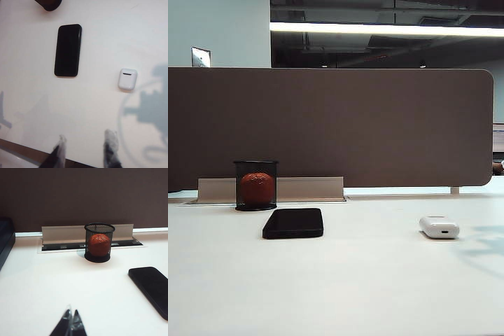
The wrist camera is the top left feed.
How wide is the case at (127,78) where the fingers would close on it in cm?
4.4 centimeters.

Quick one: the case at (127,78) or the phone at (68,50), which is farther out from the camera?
The phone.

